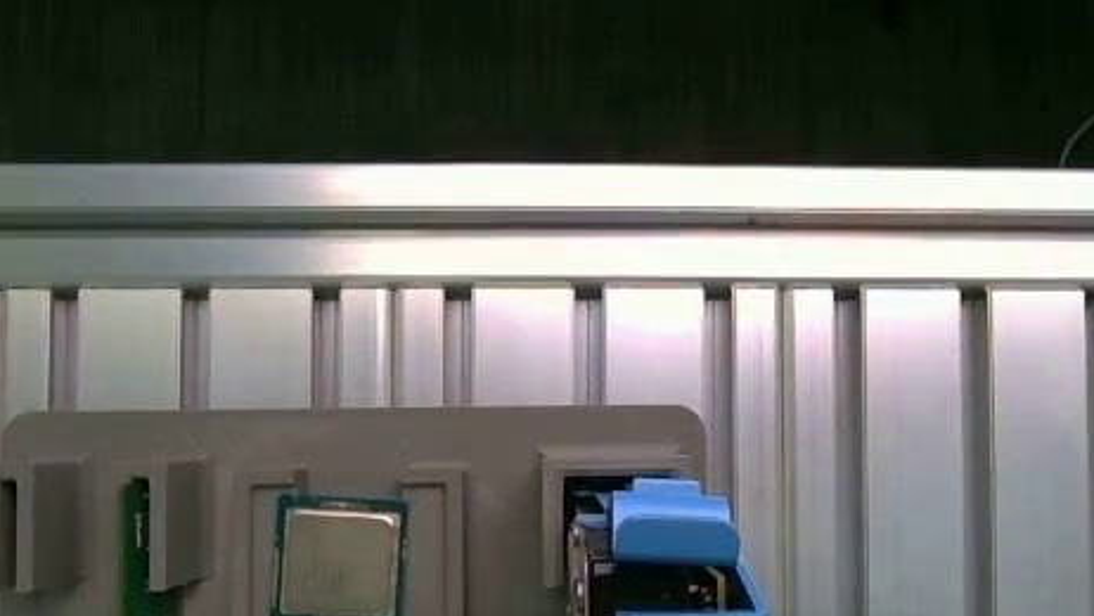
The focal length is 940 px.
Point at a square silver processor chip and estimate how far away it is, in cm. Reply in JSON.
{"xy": [337, 548], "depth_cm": 25.9}
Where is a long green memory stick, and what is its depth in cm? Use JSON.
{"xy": [147, 614], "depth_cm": 25.2}
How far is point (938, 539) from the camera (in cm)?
28.4
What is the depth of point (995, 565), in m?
0.283
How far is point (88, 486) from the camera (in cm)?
26.8
